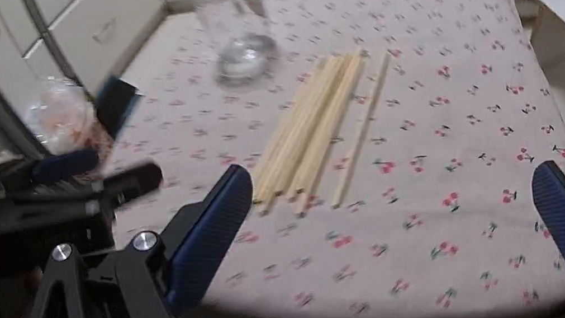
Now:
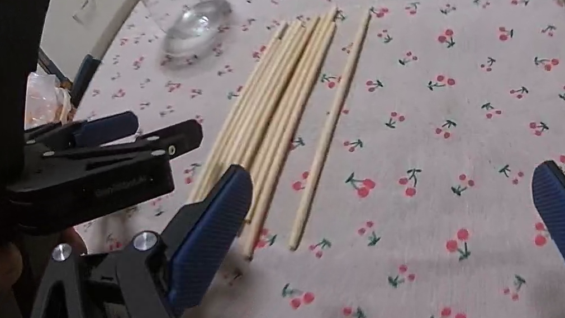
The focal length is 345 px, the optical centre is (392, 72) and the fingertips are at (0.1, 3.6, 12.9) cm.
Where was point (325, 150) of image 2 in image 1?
[359, 144]
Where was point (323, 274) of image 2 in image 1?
[358, 223]
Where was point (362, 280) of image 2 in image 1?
[385, 226]
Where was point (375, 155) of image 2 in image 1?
[394, 147]
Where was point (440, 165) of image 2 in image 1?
[438, 153]
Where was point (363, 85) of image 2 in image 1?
[384, 102]
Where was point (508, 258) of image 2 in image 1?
[485, 211]
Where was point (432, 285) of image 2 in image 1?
[433, 227]
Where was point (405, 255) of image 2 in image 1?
[415, 209]
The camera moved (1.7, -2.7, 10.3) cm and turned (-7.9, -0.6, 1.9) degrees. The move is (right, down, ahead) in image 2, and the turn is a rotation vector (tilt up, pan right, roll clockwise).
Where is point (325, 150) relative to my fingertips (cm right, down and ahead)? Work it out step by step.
In image 1: (359, 144)
Lens distortion: small
Corrected for the turn = (359, 144) rotated by (7.9, 0.6, -1.9) degrees = (365, 96)
Disparity in y = 96 - 150 = -54 px
Pixels from centre = 96 - 72 = 24 px
Depth = (focal length * move down - pixels from centre * move ahead) / disparity = (345 * (-2.7) - 24 * 10.3) / (-54) = (-931.5 - 247.2) / (-54) = -1178.7 / (-54) = 21.8 cm
Right of the camera ~ -4.4 cm
Down from the camera ~ 5.1 cm
From the fingertips = (right, down, depth) - fingertips = (-4.4, 5.1, 21.8) - (0.1, 3.6, 12.9) = (-4.5, 1.5, 8.9) cm
Between the fingers? no
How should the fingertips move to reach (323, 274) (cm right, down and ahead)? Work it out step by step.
In image 1: (358, 223)
Lens distortion: too large to triangulate
Depth by eye ~ 16.1 cm
Right of the camera ~ -3.7 cm
Down from the camera ~ 10.9 cm
From the fingertips = (right, down, depth) - fingertips = (-3.7, 10.9, 16.1) - (0.1, 3.6, 12.9) = (-3.8, 7.3, 3.2) cm
Between the fingers? no
